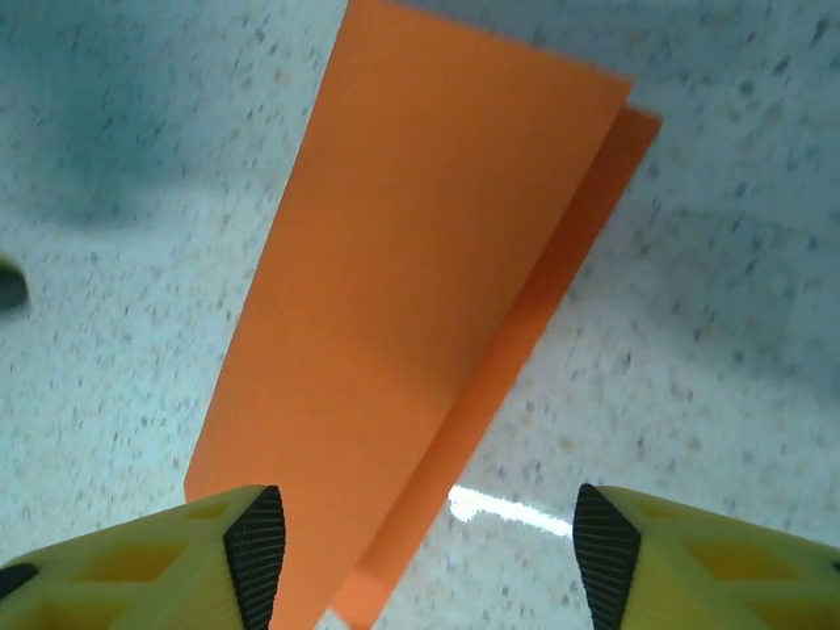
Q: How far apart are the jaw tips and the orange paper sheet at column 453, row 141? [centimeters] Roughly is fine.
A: 9
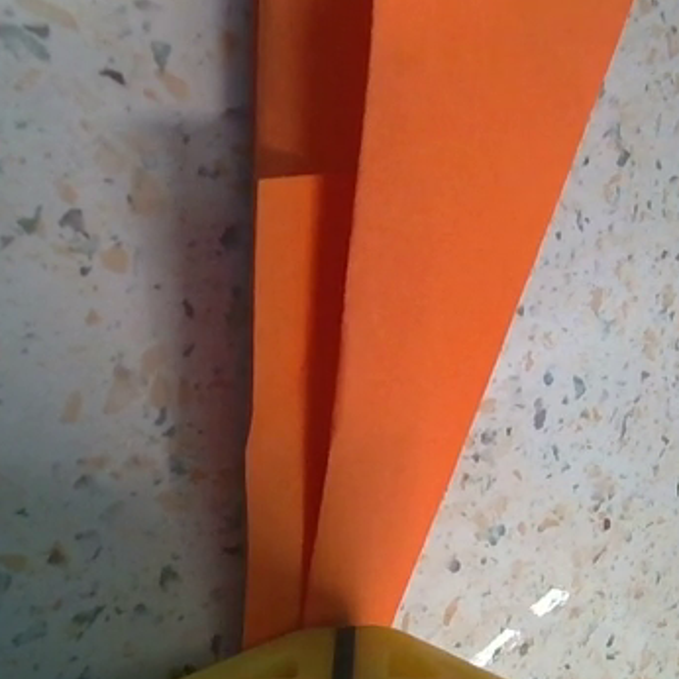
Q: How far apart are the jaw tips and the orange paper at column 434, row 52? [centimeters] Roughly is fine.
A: 7
